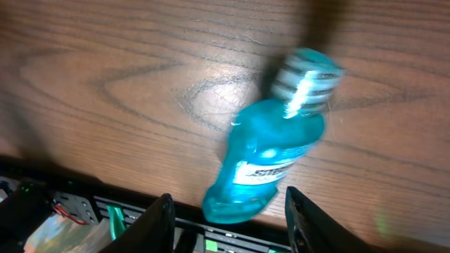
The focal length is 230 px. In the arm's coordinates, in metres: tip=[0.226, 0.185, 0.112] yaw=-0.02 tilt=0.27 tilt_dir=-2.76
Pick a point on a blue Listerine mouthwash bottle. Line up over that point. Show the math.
Blue Listerine mouthwash bottle: at (278, 127)
Going straight down, the gripper lands at: (259, 94)
Gap right in the picture ≈ 0.019 m
Gap up in the picture ≈ 0.000 m
Picture right, in the arm's axes = (cos(yaw), sin(yaw)) = (cos(-0.02), sin(-0.02)) = (1.000, -0.020)
Picture up, in the arm's axes = (-sin(yaw), cos(yaw)) = (0.020, 1.000)
Move = gap right * picture right + gap up * picture up = 0.019 * (1.000, -0.020) + 0.000 * (0.020, 1.000) = (0.019, 0.000) m
Goal = tip + move = (0.226, 0.185) + (0.019, 0.000) = (0.245, 0.185) m
Distance to move = sqrt(0.019^2 + 0.000^2) = 0.019 m
Lined up before the move (within 0.02 m)? 0.019 < 0.02, so yes
